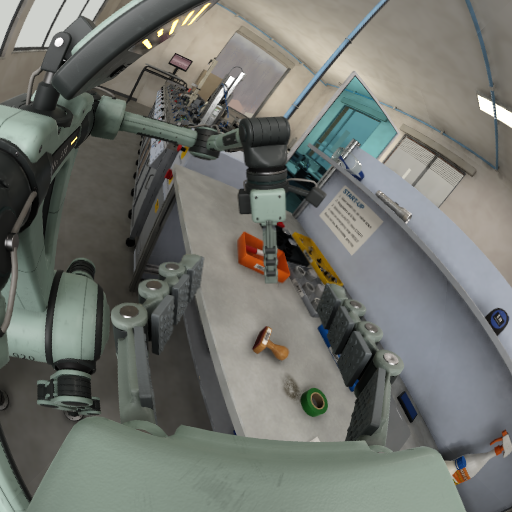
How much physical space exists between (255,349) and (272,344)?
41 millimetres

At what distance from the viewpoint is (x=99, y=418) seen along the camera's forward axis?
0.03 m

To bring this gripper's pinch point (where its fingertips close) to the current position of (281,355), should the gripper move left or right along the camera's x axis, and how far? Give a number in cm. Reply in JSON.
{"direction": "right", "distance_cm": 4.9}

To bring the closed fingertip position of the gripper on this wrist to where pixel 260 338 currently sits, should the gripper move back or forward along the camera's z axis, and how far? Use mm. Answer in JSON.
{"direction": "forward", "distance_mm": 327}

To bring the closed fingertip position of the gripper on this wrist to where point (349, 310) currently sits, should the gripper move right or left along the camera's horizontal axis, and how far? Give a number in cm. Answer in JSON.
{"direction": "right", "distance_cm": 4.8}

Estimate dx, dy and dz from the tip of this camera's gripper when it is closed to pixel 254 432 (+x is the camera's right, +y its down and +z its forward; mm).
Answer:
(-7, 268, 183)

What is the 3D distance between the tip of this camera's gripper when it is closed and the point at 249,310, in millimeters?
426

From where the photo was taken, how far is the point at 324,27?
2709mm

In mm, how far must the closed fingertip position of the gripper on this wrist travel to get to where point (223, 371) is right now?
316

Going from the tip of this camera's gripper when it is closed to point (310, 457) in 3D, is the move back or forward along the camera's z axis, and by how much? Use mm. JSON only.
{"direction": "back", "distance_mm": 111}

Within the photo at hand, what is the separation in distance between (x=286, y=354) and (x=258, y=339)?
67 millimetres

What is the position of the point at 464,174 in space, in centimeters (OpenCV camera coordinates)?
(356.7, -139.4, 293.5)

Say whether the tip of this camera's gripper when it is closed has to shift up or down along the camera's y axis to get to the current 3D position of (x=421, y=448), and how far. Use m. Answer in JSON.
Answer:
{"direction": "down", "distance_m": 0.021}

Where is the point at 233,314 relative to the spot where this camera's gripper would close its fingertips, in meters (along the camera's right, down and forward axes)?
(-0.053, 0.104, 0.372)

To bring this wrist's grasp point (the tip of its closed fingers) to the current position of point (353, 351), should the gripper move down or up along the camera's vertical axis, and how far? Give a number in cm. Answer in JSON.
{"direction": "down", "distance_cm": 2.1}

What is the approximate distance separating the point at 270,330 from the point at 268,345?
3.4cm

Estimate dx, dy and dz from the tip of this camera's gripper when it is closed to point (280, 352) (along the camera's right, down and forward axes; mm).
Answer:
(47, 176, 330)

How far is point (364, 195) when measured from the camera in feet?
3.40

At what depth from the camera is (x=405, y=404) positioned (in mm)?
598

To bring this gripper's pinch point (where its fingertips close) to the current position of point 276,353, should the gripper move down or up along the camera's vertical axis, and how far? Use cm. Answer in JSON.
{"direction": "down", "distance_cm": 17.9}
